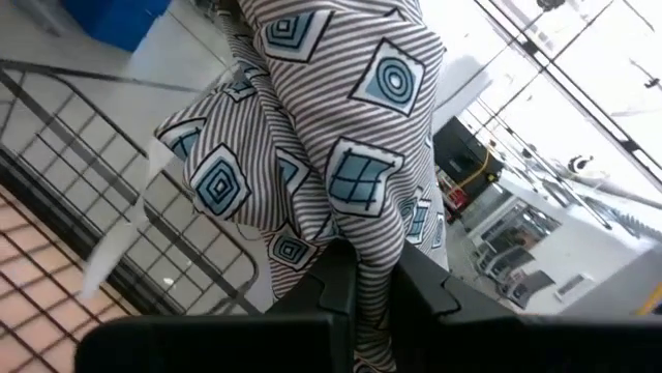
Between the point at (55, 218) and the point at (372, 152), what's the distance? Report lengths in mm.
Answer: About 376 millimetres
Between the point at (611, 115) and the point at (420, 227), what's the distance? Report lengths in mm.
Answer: About 3839 millimetres
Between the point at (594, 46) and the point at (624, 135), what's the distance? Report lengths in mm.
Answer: About 839 millimetres
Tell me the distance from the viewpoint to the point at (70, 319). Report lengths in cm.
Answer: About 28.1 centimetres
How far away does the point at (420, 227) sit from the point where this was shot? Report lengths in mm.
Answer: About 116 millimetres
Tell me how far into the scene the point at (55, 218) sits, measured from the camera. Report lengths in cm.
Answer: About 32.6 centimetres
